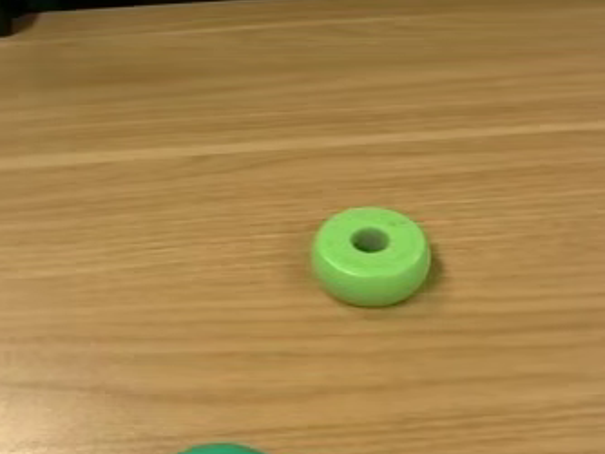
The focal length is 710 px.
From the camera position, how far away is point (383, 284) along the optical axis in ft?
0.98

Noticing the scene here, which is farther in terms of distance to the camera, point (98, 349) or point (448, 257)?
point (448, 257)

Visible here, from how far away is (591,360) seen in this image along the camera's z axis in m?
0.28

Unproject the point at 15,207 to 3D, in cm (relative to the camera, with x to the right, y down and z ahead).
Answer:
(-15.5, -1.1, 37.8)

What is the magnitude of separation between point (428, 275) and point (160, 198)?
150 mm

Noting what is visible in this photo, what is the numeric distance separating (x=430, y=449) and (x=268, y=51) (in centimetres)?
34.1

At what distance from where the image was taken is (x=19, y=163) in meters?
0.41

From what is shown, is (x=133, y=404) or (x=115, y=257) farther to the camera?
(x=115, y=257)

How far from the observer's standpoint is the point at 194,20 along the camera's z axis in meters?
0.56

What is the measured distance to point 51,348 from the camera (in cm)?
29.9

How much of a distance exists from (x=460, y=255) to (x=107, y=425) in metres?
0.17

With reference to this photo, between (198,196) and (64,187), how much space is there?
3.05 inches

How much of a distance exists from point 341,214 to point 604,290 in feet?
0.40

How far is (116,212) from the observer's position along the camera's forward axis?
0.37m

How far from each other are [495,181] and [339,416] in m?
0.17

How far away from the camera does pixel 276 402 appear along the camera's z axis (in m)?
0.27

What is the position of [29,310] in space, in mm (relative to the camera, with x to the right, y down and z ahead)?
(-123, 37, 317)

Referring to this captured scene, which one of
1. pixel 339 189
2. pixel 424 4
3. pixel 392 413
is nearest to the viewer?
pixel 392 413

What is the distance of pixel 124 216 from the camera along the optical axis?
368 mm

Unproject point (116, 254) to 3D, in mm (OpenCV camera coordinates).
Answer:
(-91, 13, 345)

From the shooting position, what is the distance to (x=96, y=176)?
1.303 ft

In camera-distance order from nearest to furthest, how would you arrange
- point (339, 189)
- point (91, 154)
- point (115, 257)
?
point (115, 257) → point (339, 189) → point (91, 154)

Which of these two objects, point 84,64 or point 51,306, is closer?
point 51,306
